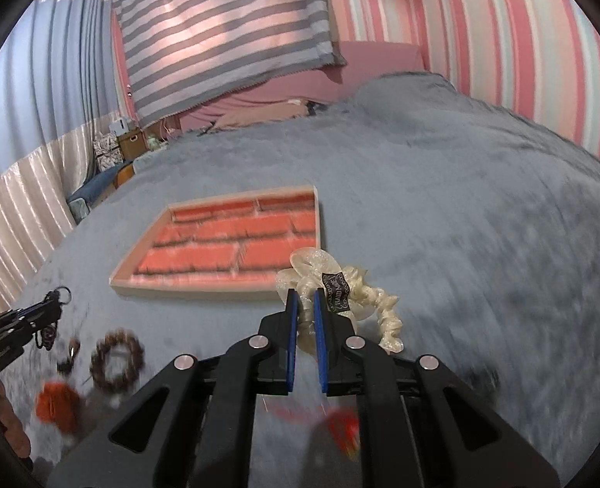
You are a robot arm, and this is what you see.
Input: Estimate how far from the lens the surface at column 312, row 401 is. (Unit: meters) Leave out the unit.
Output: 0.180
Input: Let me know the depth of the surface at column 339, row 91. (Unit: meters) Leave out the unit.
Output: 1.479
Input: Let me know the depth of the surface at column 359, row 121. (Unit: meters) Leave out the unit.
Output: 1.043
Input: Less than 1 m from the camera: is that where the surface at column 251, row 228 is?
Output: yes
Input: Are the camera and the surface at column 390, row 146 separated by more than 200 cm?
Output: no
